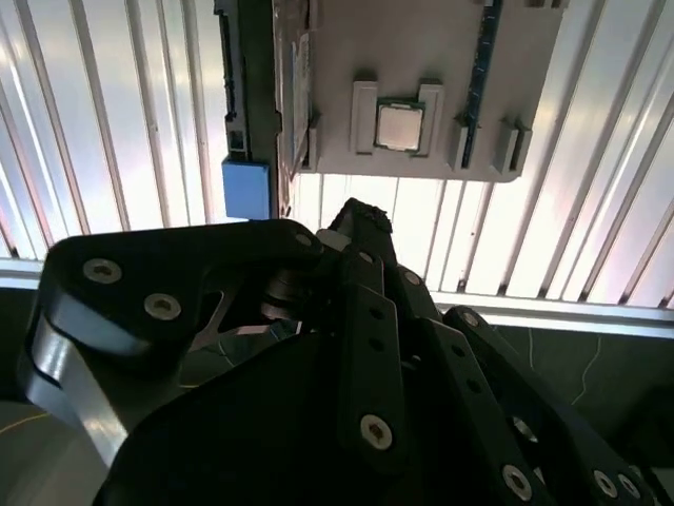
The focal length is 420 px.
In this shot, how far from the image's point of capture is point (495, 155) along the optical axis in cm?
32.2

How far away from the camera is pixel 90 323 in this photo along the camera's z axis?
69 millimetres

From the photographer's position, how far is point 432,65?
0.295 meters

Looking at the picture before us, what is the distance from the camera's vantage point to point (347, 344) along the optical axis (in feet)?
0.272

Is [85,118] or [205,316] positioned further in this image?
[85,118]

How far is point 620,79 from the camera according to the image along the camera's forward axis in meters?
0.302

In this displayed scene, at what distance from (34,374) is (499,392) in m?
0.105

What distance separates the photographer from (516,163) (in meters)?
0.308

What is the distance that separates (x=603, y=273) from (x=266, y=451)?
419 mm

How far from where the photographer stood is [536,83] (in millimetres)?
299

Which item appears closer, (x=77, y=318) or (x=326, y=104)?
(x=77, y=318)

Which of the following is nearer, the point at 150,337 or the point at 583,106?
the point at 150,337

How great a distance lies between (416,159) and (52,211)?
331 mm

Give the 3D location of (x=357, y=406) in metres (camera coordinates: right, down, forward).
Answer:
(0.004, 0.026, 0.068)

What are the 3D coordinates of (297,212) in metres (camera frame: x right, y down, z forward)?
(-0.034, -0.033, 0.370)

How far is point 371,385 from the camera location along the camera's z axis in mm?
75

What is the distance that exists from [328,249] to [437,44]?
226mm

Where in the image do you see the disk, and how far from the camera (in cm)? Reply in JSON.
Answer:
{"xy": [249, 116], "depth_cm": 17.4}
